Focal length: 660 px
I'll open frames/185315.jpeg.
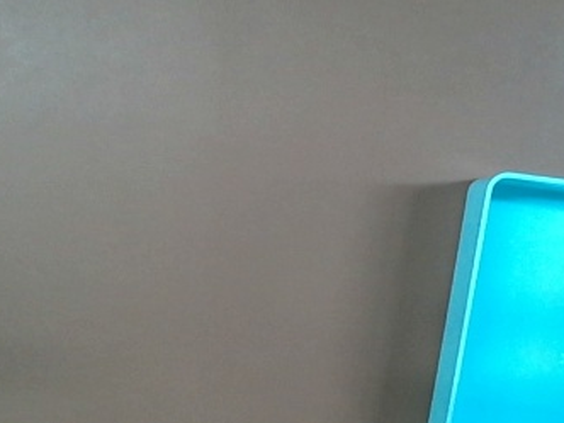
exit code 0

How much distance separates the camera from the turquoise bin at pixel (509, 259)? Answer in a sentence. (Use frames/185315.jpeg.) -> From the lens, the turquoise bin at pixel (509, 259) is about 57.4 cm away.
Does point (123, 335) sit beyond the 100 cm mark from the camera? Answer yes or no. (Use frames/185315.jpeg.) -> no
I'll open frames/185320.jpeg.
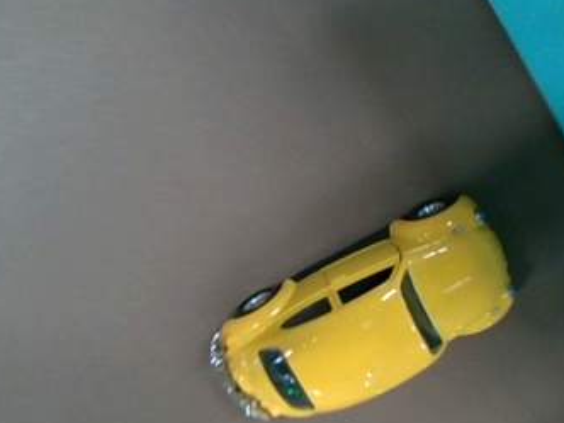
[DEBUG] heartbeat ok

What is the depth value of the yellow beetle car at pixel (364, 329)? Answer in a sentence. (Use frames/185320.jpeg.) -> The distance between the lens and the yellow beetle car at pixel (364, 329) is 20.7 cm.
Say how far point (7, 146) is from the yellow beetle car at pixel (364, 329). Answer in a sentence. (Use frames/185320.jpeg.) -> The direct distance between point (7, 146) and the yellow beetle car at pixel (364, 329) works out to 13.2 cm.
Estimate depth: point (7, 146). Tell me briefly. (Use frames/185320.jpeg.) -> Measured from the camera, point (7, 146) is 22.2 cm away.
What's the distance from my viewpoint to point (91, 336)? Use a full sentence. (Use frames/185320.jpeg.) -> The distance between the camera and point (91, 336) comes out to 23.8 cm.
